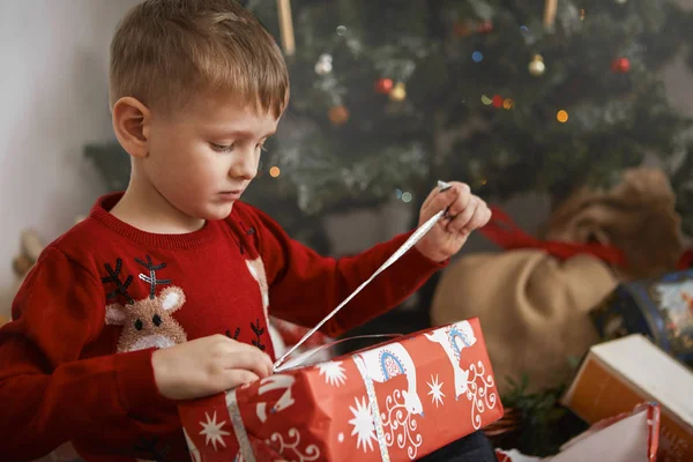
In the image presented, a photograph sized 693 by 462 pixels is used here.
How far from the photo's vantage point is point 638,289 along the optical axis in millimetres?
1169

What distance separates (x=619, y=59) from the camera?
1562mm

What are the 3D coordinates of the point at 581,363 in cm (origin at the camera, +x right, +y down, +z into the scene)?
(37, 21, 103)

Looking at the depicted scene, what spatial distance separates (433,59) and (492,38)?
15cm

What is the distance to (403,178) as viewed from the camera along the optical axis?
5.20ft

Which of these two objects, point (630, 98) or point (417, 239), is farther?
point (630, 98)

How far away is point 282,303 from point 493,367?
2.21ft

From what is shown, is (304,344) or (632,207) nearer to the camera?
(304,344)

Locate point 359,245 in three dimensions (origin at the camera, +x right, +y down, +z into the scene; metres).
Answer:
(0.04, 0.05, 2.09)

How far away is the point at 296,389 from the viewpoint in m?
0.51

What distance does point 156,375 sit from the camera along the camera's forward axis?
55cm

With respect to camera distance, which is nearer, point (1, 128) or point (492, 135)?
point (1, 128)

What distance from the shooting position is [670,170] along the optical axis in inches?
70.2

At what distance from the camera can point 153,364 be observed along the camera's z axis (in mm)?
555

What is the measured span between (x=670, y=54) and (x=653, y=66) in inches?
2.1

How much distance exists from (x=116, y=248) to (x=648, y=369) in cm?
79

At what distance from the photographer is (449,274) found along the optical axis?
154 centimetres

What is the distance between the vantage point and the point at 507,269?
1466mm

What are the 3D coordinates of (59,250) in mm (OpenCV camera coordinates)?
(-282, 19, 635)

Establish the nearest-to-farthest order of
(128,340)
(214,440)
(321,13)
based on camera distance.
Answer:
1. (214,440)
2. (128,340)
3. (321,13)

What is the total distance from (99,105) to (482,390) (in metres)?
1.29

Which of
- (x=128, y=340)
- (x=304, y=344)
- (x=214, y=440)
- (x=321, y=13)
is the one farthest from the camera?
(x=321, y=13)

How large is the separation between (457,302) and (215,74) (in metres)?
0.98
